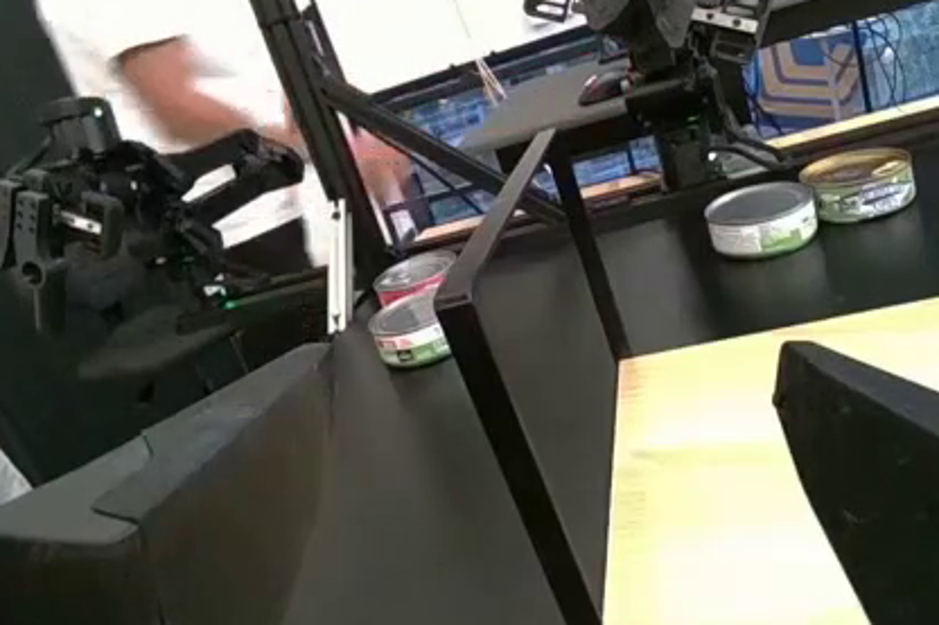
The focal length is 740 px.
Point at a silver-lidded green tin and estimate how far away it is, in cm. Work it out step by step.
Position in the image: (761, 219)
Edge pixels: (709, 230), (814, 212)
Span in pixels = √((814 - 709)² + (230 - 212)²) = 107 px
Actual span ≈ 7.9 cm
Depth = focal length · actual span / span in pixels = 740 · 7.9 / 107 = 54.6 cm
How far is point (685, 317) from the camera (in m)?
0.52
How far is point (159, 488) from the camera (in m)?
0.06
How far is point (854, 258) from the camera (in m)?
0.52
